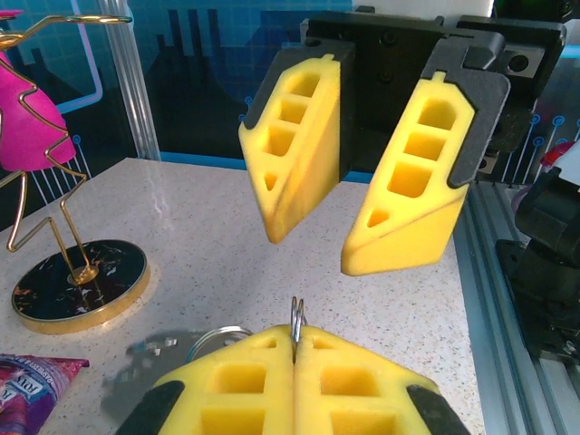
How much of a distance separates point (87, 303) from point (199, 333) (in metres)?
0.138

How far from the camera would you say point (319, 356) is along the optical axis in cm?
7.4

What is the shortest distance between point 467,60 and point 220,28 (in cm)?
68.5

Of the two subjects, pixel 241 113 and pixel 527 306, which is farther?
pixel 241 113

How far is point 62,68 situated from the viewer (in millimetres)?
639

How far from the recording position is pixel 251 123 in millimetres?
122

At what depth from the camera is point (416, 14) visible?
0.147m

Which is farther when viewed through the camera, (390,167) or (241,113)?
(241,113)

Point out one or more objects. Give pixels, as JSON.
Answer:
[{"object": "keyring", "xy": [296, 317]}]

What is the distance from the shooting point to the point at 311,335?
0.084m

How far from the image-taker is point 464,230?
0.548 m

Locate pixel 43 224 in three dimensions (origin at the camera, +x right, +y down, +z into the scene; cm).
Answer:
(-26.3, 0.8, 37.2)

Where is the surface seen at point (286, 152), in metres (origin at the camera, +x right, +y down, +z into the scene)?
(-0.001, -0.021, 0.114)

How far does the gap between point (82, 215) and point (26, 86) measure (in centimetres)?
25.7

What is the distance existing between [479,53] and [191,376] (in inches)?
4.80

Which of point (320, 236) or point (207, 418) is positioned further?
point (320, 236)

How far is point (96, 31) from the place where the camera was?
0.695 metres

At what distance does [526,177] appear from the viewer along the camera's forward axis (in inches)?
25.96
